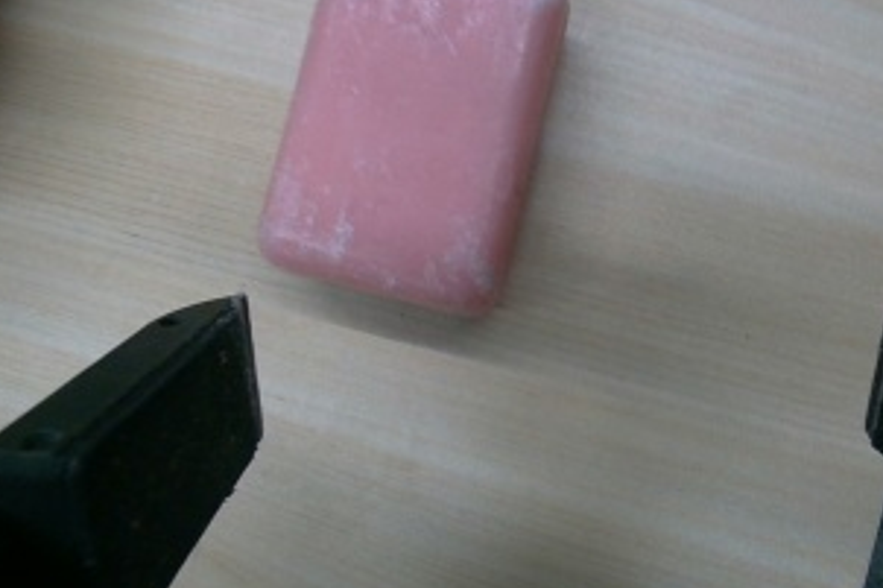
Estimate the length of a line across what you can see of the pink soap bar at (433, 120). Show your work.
True size ≈ 5.2 cm
Edge pixels: (297, 87), (535, 146)
Size in pixels = √((535 − 297)² + (146 − 87)²) = 245 px
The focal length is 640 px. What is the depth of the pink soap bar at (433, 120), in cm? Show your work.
Distance from the camera = focal length × true size / size in pixels = 640 × 5.2 / 245 = 13.6 cm
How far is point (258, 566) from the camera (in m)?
0.16
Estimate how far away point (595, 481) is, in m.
0.15
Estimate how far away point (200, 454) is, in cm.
7.7
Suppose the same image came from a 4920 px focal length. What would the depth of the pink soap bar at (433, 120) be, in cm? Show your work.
Distance from the camera = focal length × true size / size in pixels = 4920 × 5.2 / 245 = 104.4 cm
